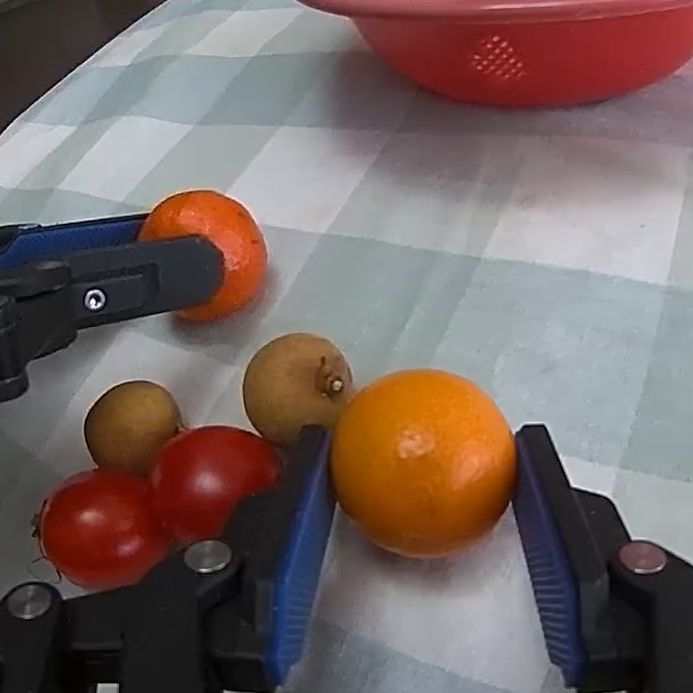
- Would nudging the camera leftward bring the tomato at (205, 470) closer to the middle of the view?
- Yes.
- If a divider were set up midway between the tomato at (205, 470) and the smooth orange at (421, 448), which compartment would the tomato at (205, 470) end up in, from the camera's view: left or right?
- Left.
